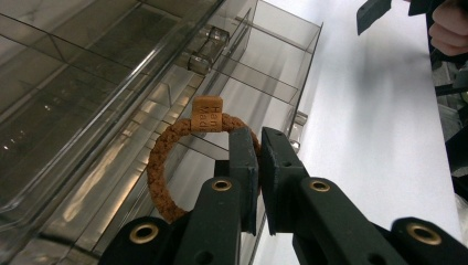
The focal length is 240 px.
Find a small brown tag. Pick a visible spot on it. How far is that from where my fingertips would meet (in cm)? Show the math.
Where the fingertips would meet: at (254, 148), depth ≈ 11.4 cm
Small brown tag: at (206, 107), depth ≈ 10.1 cm
Ahead = object depth - fingertip depth = 10.1 - 11.4 = -1.3 cm
Right of the fingertips ≈ -2.1 cm
Down from the fingertips ≈ -1.8 cm
Total distance = sqrt(ahead^2 + right^2 + down^2) = sqrt((-1.3)^2 + (-2.1)^2 + (-1.8)^2) = 3.1 cm
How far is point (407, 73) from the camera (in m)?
0.297
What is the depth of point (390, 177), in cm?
21.6
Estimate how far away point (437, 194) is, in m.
0.214
